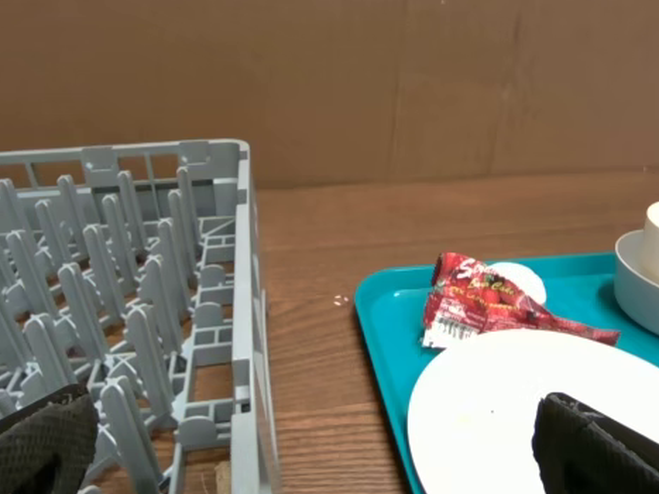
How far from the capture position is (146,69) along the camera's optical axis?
0.523 m

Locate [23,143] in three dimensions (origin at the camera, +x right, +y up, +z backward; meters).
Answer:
(-0.376, 0.127, -0.549)

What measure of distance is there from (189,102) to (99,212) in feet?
0.597

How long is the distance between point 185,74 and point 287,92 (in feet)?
0.394

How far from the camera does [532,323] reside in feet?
1.092

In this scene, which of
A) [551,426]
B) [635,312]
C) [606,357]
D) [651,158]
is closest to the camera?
[551,426]

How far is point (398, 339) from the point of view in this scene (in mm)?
355

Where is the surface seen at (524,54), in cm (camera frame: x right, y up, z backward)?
(23.9, 23.7, -56.9)

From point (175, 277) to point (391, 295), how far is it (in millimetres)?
181

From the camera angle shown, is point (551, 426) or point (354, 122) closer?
point (551, 426)

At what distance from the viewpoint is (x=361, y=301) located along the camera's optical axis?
1.238 ft

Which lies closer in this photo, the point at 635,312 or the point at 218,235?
the point at 635,312

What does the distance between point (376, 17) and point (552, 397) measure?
20.52 inches

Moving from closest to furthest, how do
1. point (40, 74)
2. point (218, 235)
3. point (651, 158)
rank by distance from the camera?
point (218, 235), point (40, 74), point (651, 158)

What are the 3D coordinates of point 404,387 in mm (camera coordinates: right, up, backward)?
(51, -96, -314)

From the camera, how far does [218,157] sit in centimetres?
45.4

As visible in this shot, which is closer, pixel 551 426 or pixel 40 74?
pixel 551 426

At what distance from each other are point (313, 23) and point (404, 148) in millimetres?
194

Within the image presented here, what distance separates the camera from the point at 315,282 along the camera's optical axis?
1.398ft

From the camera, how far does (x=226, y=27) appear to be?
0.510m

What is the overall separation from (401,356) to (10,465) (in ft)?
0.964

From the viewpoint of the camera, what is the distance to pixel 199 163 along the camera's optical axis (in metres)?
0.456

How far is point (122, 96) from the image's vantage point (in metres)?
0.535
